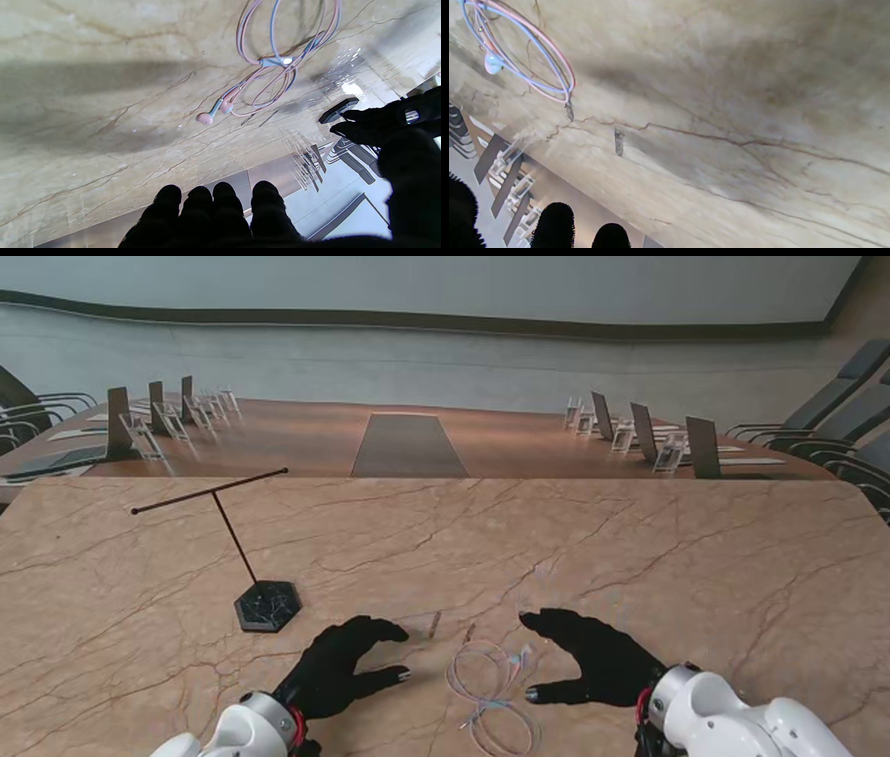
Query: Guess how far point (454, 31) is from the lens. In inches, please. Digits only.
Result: 11.2
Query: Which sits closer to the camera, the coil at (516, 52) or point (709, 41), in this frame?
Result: point (709, 41)
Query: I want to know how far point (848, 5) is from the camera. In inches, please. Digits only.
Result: 3.5
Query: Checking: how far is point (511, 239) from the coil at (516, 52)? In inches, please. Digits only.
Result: 19.2
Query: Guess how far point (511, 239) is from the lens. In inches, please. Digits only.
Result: 22.6
